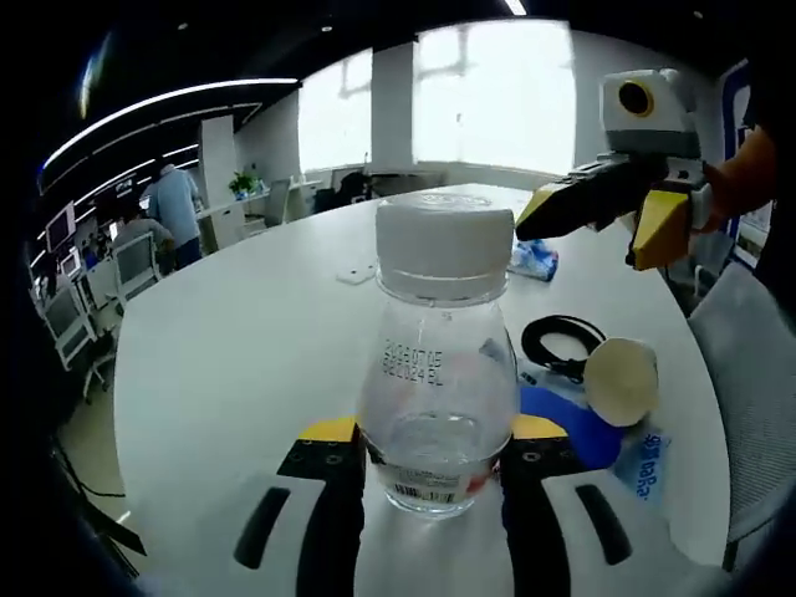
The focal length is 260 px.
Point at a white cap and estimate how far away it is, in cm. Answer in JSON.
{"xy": [443, 245], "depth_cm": 5.7}
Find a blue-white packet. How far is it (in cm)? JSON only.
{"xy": [535, 260], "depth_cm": 42.5}
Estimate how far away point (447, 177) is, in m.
2.572
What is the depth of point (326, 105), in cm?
293.4
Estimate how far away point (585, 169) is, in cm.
13.7
